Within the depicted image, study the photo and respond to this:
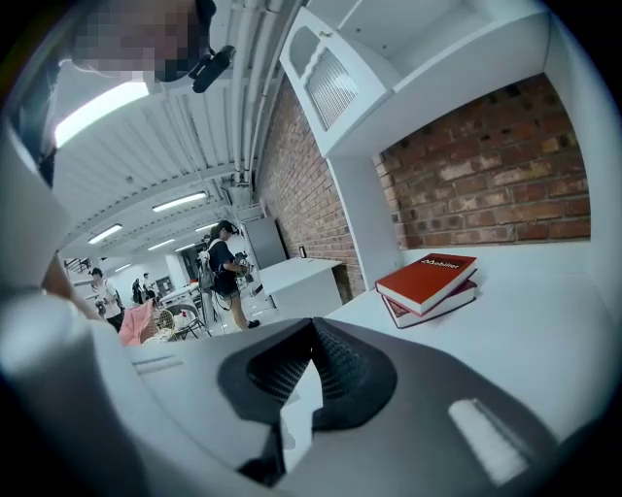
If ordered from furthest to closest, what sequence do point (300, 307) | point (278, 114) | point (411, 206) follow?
point (278, 114), point (300, 307), point (411, 206)

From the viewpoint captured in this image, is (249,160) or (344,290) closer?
(344,290)

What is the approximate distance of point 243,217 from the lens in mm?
2920

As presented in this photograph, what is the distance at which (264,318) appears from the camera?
6.759 ft

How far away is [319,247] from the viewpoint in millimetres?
1411

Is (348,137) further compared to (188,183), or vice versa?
(188,183)

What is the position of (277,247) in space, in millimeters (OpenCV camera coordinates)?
(-596, 5, 2411)

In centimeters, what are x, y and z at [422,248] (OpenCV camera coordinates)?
(47.5, 0.6, 55.2)

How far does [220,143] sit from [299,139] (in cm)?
176.4

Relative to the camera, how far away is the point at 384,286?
1.145ft

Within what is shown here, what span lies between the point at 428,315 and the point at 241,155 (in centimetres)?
294.5

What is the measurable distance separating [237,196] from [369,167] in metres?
3.692

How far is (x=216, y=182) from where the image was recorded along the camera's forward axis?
2858 millimetres

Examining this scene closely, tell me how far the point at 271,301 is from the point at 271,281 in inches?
59.72

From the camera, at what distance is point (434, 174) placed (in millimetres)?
408

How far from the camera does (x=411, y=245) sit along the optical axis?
1.950 feet

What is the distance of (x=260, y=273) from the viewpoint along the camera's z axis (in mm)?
1709

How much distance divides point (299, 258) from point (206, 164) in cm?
252.3

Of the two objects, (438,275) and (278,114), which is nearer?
(438,275)

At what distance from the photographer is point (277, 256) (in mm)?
2398

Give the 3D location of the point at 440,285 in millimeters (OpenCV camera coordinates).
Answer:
(274, 84, 250)

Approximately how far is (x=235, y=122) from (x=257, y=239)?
1.653 m

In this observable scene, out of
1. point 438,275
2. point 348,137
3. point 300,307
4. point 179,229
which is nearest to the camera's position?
point 438,275
